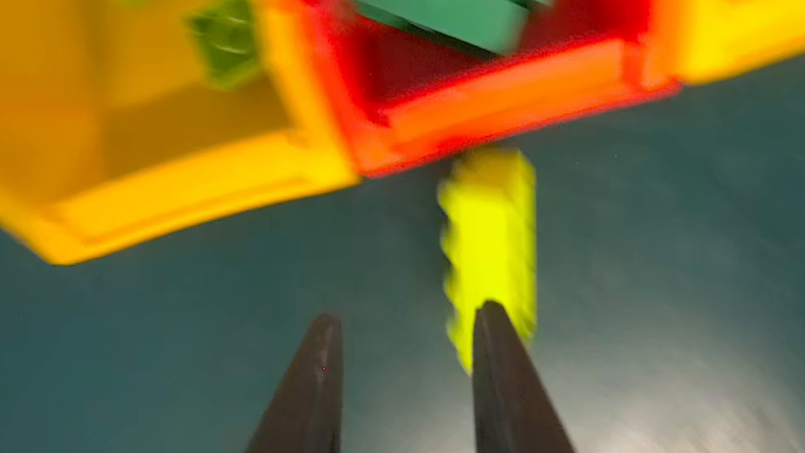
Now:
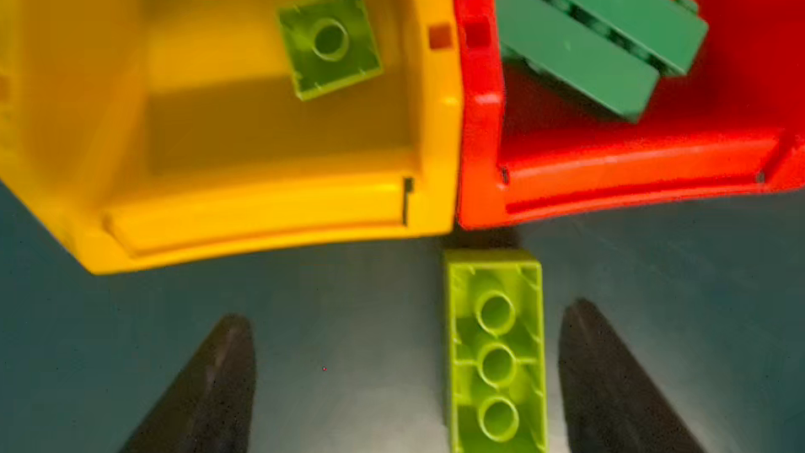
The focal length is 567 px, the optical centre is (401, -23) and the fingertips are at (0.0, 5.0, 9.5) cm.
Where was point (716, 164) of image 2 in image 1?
[578, 77]
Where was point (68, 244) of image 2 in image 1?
[29, 240]
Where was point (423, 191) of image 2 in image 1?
[313, 145]
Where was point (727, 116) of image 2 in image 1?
[586, 34]
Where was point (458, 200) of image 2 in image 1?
[349, 148]
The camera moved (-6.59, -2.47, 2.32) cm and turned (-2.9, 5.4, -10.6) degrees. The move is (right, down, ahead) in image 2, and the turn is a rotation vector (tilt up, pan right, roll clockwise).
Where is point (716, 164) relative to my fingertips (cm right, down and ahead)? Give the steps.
In image 1: (578, 77)
Lens distortion: small
With the camera's turn undone = (578, 77) rotated by (2.9, -5.4, 10.6) degrees = (502, 71)
Parallax in x = 502 - 716 = -214 px
Pixels from centre = 502 - 401 = 101 px
Depth = (focal length × move right - pixels from centre × move ahead) / parallax = (567 × (-6.59) - 101 × 2.32) / (-214) = (-3736.53 - 234.32) / (-214) = -3970.85 / (-214) = 18.6 cm
Right of the camera ≈ 10.4 cm
Down from the camera ≈ 5.7 cm
Offset = (right, down, depth) - fingertips = (10.4, 5.7, 18.6) - (0.0, 5.0, 9.5) = (10.4, 0.7, 9.1) cm
Between the fingers? no
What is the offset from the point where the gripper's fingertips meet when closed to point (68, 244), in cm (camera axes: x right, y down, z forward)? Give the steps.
In image 1: (29, 240)
Lens distortion: small
With the camera's turn undone = (29, 240) rotated by (2.9, -5.4, 10.6) degrees = (-87, 143)
Parallax in x = -87 - 68 = -155 px
Pixels from centre = -87 - 401 = -488 px
Depth = (focal length × move right - pixels from centre × move ahead) / parallax = (567 × (-6.59) - (-488) × 2.32) / (-155) = (-3736.53 - (-1132.16)) / (-155) = -2604.37 / (-155) = 16.8 cm
Right of the camera ≈ -9.9 cm
Down from the camera ≈ 7.4 cm
Offset = (right, down, depth) - fingertips = (-9.9, 7.4, 16.8) - (0.0, 5.0, 9.5) = (-9.9, 2.4, 7.3) cm
Between the fingers? no
